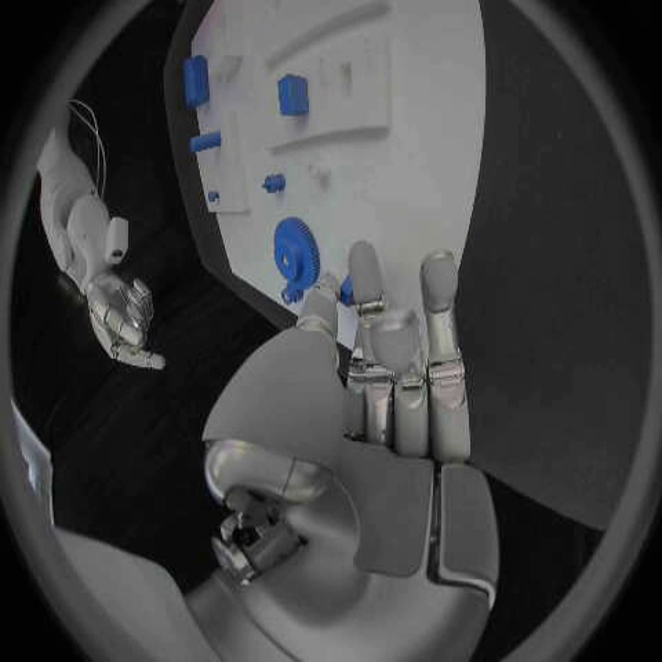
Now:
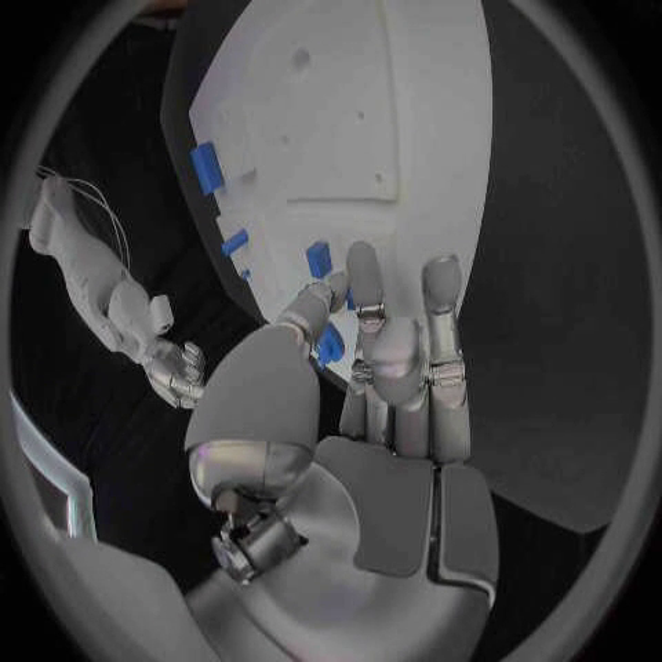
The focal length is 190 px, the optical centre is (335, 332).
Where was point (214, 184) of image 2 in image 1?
[199, 98]
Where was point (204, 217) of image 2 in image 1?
[187, 164]
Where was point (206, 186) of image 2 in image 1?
[190, 97]
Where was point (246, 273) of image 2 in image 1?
[214, 196]
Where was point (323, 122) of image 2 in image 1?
out of view
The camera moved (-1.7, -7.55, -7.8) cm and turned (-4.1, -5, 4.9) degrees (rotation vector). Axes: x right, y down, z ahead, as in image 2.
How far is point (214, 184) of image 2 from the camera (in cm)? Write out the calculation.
Match in image 1: (199, 98)
Lens distortion: too large to triangulate
Depth ≈ 20.8 cm
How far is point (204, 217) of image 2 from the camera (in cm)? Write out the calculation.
Match in image 1: (187, 164)
Lens distortion: too large to triangulate
Depth ≈ 38.5 cm
